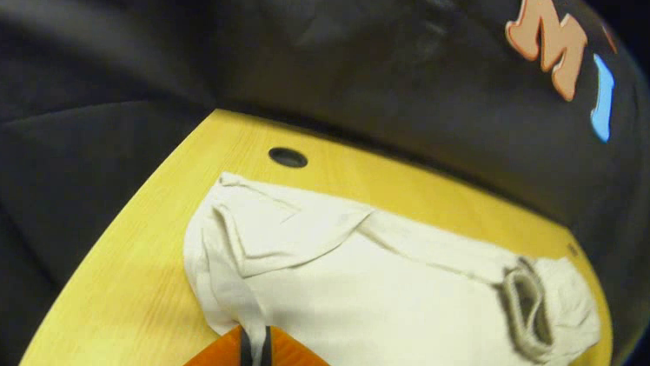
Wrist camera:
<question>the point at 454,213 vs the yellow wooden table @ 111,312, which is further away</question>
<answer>The point at 454,213.</answer>
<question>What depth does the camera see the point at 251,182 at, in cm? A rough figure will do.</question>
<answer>About 29 cm.</answer>
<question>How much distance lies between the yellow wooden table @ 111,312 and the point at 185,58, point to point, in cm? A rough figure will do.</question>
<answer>About 40 cm.</answer>
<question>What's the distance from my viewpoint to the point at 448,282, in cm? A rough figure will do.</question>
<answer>About 24 cm.</answer>
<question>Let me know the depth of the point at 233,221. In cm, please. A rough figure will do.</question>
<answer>About 23 cm.</answer>
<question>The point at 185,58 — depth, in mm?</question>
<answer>About 354 mm.</answer>
